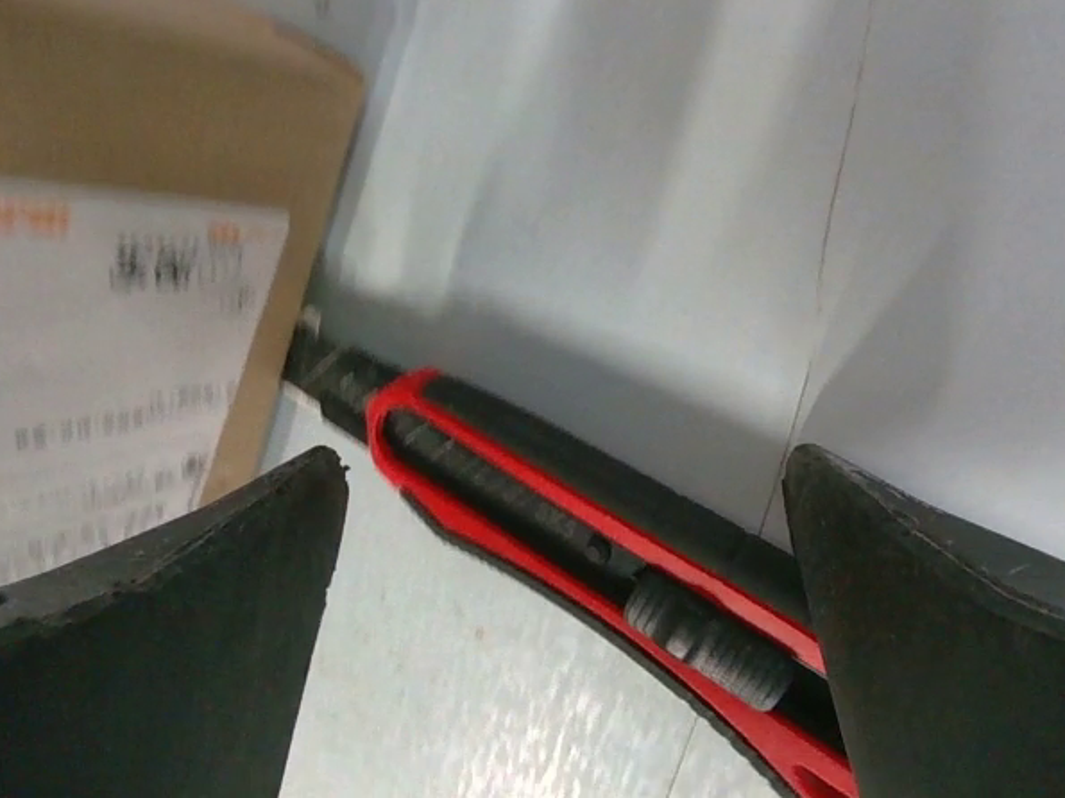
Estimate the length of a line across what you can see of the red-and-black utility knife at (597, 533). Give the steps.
Physical size ≈ 3.0 cm
Edges: (551, 597), (642, 474)
Apparent size = √((642 - 551)² + (597 - 474)²) = 153 px
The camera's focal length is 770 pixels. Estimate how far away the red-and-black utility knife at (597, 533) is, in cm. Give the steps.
Depth = focal length · physical size / apparent size = 770 · 3.0 / 153 = 15.1 cm
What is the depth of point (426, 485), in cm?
15.6
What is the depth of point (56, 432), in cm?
11.9
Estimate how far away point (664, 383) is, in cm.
15.6
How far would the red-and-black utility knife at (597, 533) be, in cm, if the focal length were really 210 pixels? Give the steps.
Depth = focal length · physical size / apparent size = 210 · 3.0 / 153 = 4.1 cm
